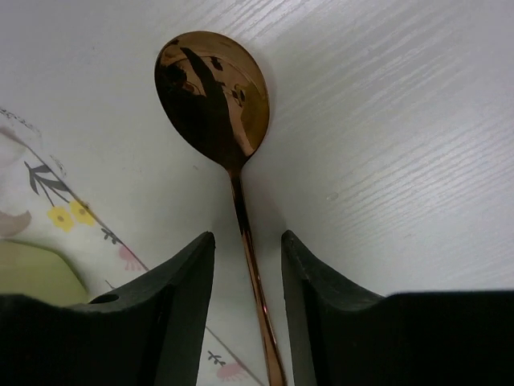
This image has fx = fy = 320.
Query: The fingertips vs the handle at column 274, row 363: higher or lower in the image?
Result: In the image, the fingertips appear higher than the handle at column 274, row 363.
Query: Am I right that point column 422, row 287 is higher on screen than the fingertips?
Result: No.
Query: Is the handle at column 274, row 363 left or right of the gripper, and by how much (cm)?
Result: 1.5 cm right, approximately.
